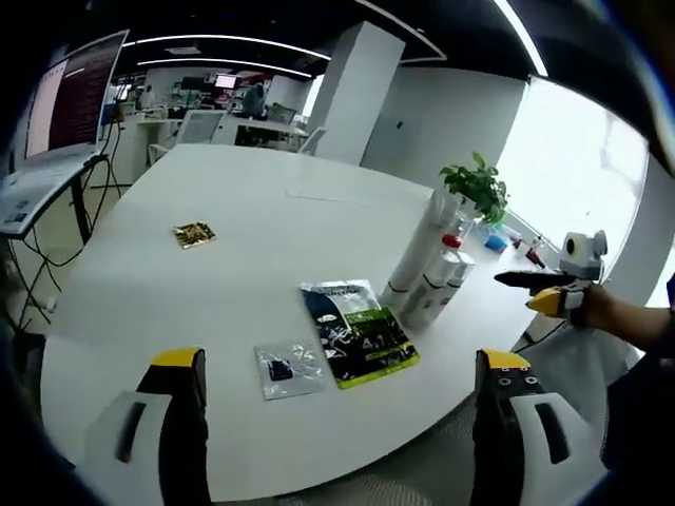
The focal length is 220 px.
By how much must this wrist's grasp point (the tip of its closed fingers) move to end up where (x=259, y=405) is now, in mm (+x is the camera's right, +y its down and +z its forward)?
(-73, 90, 37)

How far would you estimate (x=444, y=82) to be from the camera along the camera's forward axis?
7.820 feet

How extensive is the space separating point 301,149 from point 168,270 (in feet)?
6.088

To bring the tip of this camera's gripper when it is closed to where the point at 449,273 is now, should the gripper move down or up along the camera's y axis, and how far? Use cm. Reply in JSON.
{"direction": "up", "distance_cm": 2.5}

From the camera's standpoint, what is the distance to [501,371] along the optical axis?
0.204 ft

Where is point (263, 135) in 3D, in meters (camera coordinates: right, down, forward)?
(-1.106, -1.653, 2.697)

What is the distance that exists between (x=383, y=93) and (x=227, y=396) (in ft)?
11.535

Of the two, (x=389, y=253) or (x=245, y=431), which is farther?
(x=389, y=253)

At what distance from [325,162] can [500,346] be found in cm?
102.9

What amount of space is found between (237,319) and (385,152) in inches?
151.36

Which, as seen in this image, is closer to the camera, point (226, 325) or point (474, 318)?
point (226, 325)

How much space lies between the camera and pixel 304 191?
24.62 inches

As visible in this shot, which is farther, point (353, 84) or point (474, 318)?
point (353, 84)

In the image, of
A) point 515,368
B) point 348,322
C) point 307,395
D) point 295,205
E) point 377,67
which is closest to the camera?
point 515,368

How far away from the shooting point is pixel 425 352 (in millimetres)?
273

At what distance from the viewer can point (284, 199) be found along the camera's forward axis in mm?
534

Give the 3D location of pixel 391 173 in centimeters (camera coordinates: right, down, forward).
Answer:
(81.9, -130.1, 343.4)

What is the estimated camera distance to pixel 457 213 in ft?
0.922

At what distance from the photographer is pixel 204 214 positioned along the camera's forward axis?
0.375 meters

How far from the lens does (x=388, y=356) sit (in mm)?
251

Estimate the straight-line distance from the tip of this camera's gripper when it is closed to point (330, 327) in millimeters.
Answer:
144

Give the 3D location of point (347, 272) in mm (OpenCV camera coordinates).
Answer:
(10, 33, 373)

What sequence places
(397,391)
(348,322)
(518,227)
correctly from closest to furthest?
(397,391)
(348,322)
(518,227)

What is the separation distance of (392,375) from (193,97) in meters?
5.239

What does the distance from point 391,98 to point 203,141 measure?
3.336 m

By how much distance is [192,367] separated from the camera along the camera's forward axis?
0.249ft

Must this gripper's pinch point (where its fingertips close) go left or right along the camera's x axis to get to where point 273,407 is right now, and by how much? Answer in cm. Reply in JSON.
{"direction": "left", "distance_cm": 6.1}
